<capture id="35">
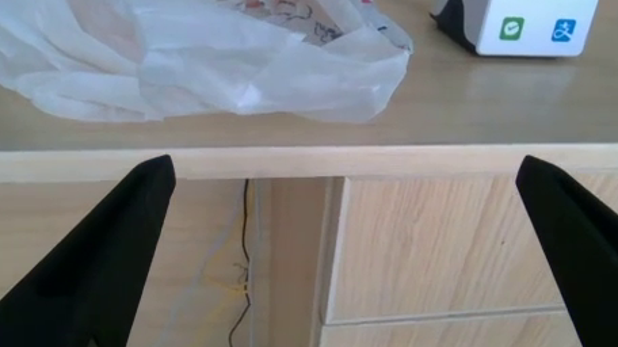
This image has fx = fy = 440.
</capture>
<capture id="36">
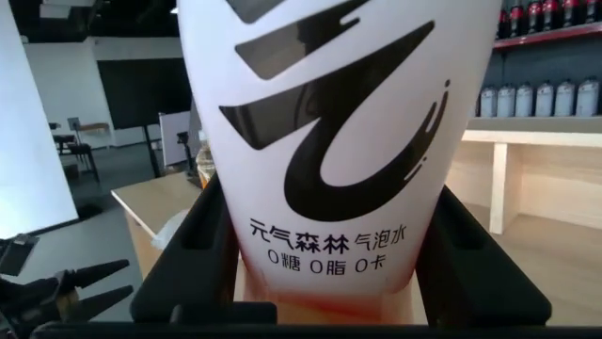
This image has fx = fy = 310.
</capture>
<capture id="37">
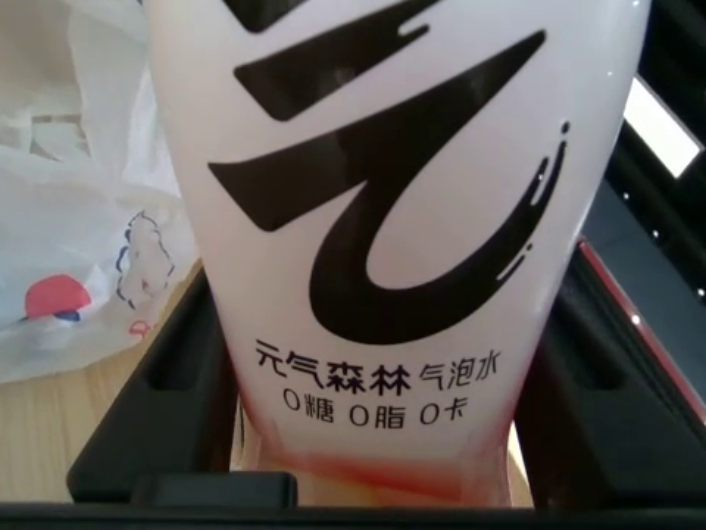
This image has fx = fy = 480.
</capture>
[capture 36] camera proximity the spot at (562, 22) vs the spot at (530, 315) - the spot at (530, 315)
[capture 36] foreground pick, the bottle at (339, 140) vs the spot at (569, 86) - the bottle at (339, 140)
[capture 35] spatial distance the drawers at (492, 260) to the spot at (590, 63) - 19.8 cm
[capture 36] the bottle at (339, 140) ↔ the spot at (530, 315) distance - 5.3 cm
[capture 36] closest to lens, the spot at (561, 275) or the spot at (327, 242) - the spot at (327, 242)
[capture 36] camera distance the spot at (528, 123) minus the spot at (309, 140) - 43.2 cm
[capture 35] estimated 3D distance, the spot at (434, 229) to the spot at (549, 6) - 20.7 cm
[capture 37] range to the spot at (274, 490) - 6.2 cm
